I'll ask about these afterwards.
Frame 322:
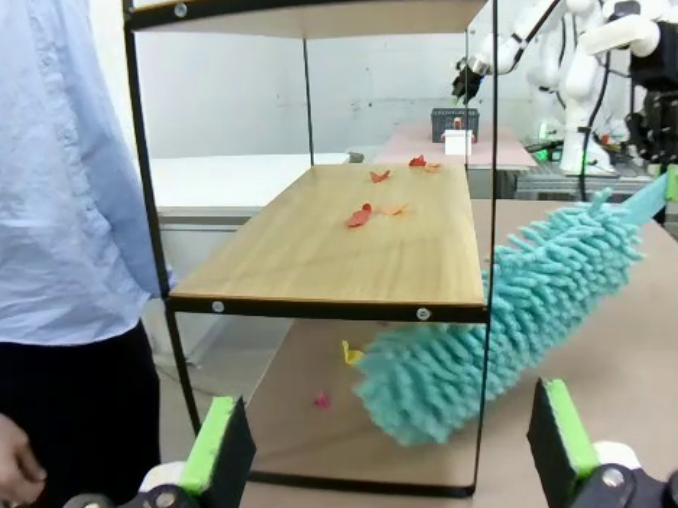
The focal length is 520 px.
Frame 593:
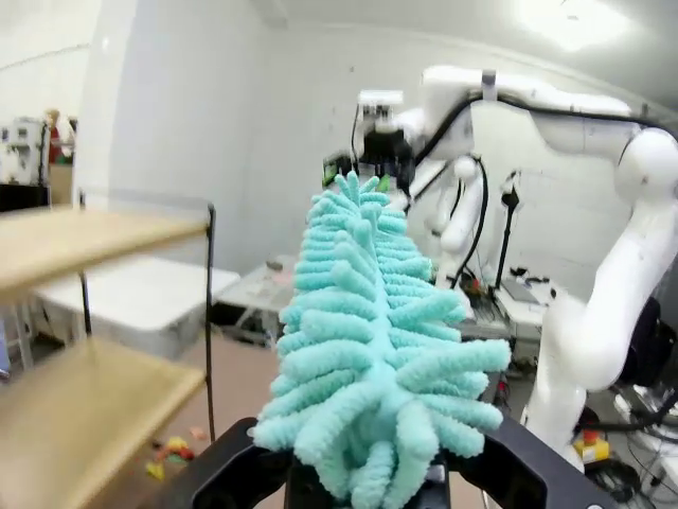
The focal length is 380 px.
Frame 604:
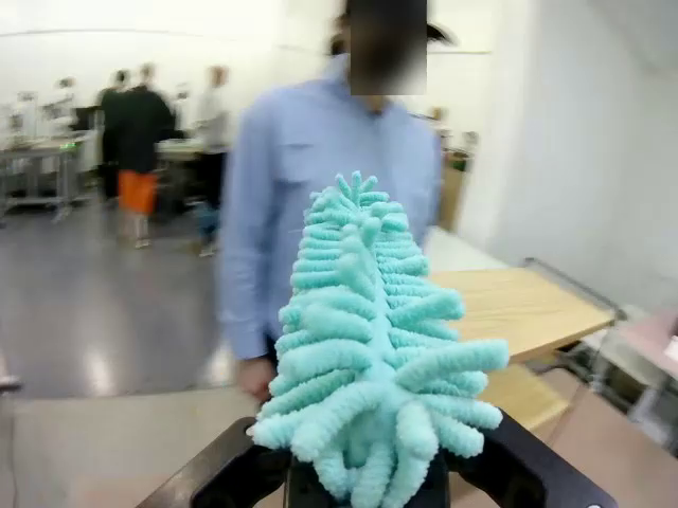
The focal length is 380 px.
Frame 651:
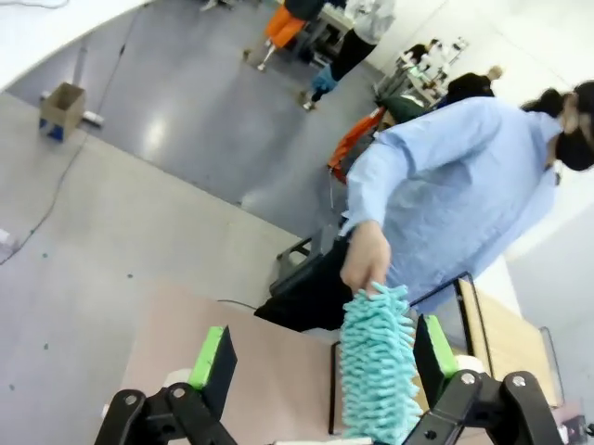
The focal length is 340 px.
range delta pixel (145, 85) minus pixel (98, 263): 0.866 m
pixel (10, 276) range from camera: 1.058 m
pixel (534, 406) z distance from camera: 0.070 m
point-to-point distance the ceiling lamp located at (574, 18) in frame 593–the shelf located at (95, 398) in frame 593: 3.587 m
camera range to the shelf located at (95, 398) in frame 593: 0.336 m
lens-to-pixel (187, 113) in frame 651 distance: 2.341 m
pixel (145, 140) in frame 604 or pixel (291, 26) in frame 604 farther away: pixel (291, 26) in frame 604
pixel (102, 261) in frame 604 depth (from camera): 3.002 m
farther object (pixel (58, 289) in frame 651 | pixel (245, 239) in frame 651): pixel (245, 239) in frame 651
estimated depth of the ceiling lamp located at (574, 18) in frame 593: 2.253 m
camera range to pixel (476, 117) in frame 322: 2.170 m
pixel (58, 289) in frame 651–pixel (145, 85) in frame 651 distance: 1.721 m
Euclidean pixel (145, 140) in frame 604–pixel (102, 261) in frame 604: 1.142 m
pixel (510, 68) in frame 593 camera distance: 2.942 m
